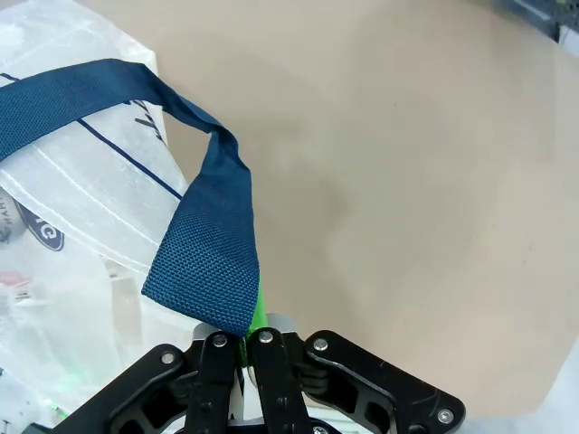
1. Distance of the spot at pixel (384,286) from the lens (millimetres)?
370 millimetres
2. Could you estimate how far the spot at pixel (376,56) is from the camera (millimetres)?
331 millimetres
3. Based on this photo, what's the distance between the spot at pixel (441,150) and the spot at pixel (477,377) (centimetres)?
32 centimetres
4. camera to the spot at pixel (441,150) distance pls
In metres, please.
0.34 metres
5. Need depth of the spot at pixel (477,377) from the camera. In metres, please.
0.38 metres
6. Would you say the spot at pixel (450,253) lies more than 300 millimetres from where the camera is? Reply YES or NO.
YES
